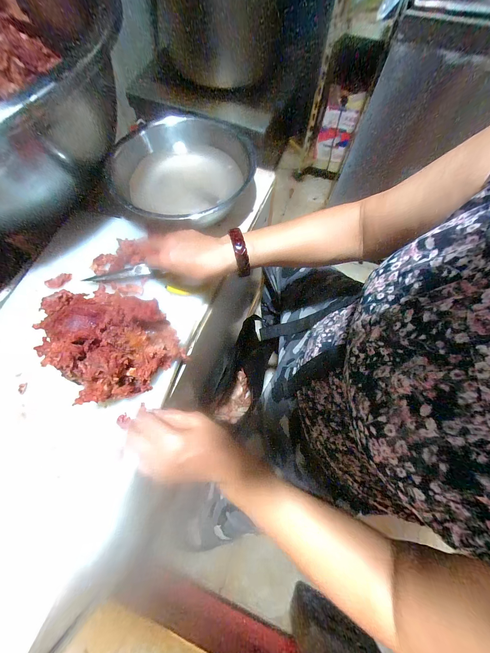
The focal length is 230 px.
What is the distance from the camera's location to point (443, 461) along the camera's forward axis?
0.16m

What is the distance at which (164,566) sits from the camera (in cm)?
74.4

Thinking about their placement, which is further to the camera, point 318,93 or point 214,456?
point 318,93

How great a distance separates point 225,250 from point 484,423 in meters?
0.30

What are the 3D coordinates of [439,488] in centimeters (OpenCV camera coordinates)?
(13.3, 11.1, 15.6)

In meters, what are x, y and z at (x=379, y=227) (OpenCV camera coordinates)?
(0.173, -0.127, 0.295)

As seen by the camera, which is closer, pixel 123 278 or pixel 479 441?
pixel 479 441

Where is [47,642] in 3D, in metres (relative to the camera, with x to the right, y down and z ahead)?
(-0.317, 0.507, 0.368)

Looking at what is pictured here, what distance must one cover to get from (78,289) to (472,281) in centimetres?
52.6

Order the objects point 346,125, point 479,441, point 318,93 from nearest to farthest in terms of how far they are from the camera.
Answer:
point 479,441
point 318,93
point 346,125

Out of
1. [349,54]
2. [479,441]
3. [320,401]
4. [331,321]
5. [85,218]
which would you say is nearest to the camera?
[479,441]

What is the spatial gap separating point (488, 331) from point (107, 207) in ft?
1.86

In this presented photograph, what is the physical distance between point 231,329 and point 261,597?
99.7cm

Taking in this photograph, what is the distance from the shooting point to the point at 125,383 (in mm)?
313

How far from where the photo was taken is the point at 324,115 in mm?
1100

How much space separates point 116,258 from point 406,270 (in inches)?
17.37

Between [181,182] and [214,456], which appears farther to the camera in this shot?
[181,182]

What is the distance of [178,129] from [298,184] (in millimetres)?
1120

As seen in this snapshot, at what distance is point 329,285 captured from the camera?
21.42 inches

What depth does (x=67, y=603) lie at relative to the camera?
418mm

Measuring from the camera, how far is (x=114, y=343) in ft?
1.04

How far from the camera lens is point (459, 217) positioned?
0.652 feet

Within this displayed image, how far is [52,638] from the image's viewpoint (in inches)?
14.76
